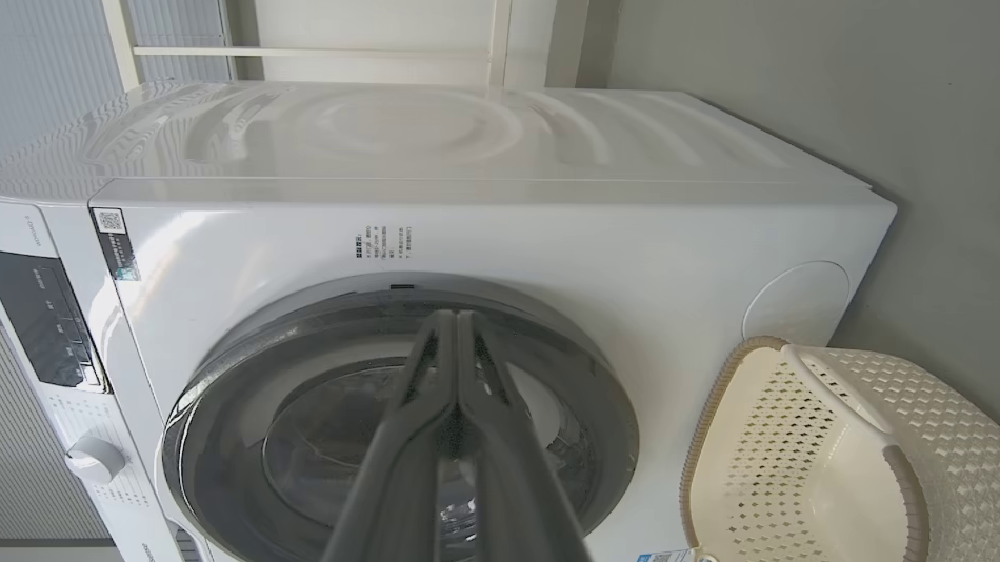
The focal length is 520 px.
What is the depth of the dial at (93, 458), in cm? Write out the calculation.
Actual span ≈ 5.0 cm
Opposite edges: (77, 442), (113, 478)
Span in pixels = √((113 - 77)² + (478 - 442)²) = 51 px
Depth = focal length × actual span / span in pixels = 520 × 5.0 / 51 = 51.0 cm
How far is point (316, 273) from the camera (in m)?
0.43
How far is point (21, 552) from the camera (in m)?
1.88
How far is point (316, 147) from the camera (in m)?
0.48
